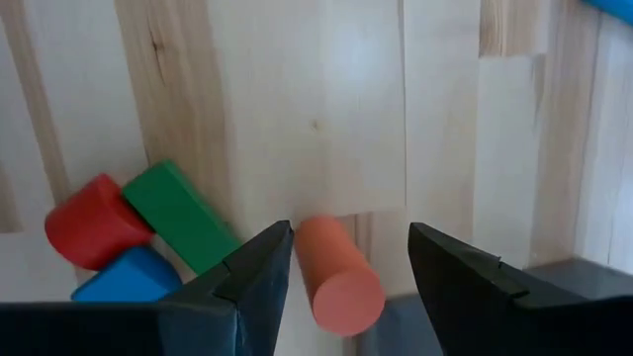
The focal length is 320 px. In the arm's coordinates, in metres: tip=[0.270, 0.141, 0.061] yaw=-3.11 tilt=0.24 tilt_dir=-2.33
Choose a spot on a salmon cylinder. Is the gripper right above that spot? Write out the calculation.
Salmon cylinder: at (337, 275)
Where the gripper would land: (319, 191)
Error right in the picture ≈ -0.003 m
Error up in the picture ≈ -0.020 m
Picture right, in the arm's axes = (cos(yaw), sin(yaw)) = (cos(-3.11), sin(-3.11)) = (-1.000, -0.032)
Picture up, in the arm's axes = (-sin(yaw), cos(yaw)) = (0.032, -1.000)
Move = error right × picture right + error up × picture up = -0.003 × (-1.000, -0.032) + (-0.020) × (0.032, -1.000) = (0.002, 0.020) m
New position = tip + move = (0.270, 0.141) + (0.002, 0.020) = (0.272, 0.161) m
Distance to move = √(0.002² + 0.020²) = 0.02010 m
Lined up (within 0.02 m)? 0.02010 ≥ 0.02, so no
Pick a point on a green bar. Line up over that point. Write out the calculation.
Green bar: at (183, 218)
Where the gripper would land: (319, 191)
Error right in the picture ≈ -0.067 m
Error up in the picture ≈ -0.007 m
Picture right, in the arm's axes = (cos(yaw), sin(yaw)) = (cos(-3.11), sin(-3.11)) = (-1.000, -0.032)
Picture up, in the arm's axes = (-sin(yaw), cos(yaw)) = (0.032, -1.000)
Move = error right × picture right + error up × picture up = -0.067 × (-1.000, -0.032) + (-0.007) × (0.032, -1.000) = (0.067, 0.009) m
New position = tip + move = (0.270, 0.141) + (0.067, 0.009) = (0.337, 0.150) m
Distance to move = √(0.067² + 0.009²) = 0.068 m
Lined up to begin with (within 0.02 m)? 0.068 ≥ 0.02, so no
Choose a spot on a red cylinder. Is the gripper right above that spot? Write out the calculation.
Red cylinder: at (89, 222)
Where the gripper would land: (319, 191)
Error right in the picture ≈ -0.104 m
Error up in the picture ≈ -0.005 m
Picture right, in the arm's axes = (cos(yaw), sin(yaw)) = (cos(-3.11), sin(-3.11)) = (-1.000, -0.032)
Picture up, in the arm's axes = (-sin(yaw), cos(yaw)) = (0.032, -1.000)
Move = error right × picture right + error up × picture up = -0.104 × (-1.000, -0.032) + (-0.005) × (0.032, -1.000) = (0.104, 0.008) m
New position = tip + move = (0.270, 0.141) + (0.104, 0.008) = (0.374, 0.149) m
Distance to move = √(0.104² + 0.008²) = 0.104 m
Lined up (within 0.02 m)? 0.104 ≥ 0.02, so no
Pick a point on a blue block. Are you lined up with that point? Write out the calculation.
Blue block: at (129, 280)
Where the gripper would land: (319, 191)
Error right in the picture ≈ -0.090 m
Error up in the picture ≈ -0.031 m
Picture right, in the arm's axes = (cos(yaw), sin(yaw)) = (cos(-3.11), sin(-3.11)) = (-1.000, -0.032)
Picture up, in the arm's axes = (-sin(yaw), cos(yaw)) = (0.032, -1.000)
Move = error right × picture right + error up × picture up = -0.090 × (-1.000, -0.032) + (-0.031) × (0.032, -1.000) = (0.089, 0.034) m
New position = tip + move = (0.270, 0.141) + (0.089, 0.034) = (0.359, 0.175) m
Distance to move = √(0.089² + 0.034²) = 0.095 m
Lined up (within 0.02 m)? 0.095 ≥ 0.02, so no
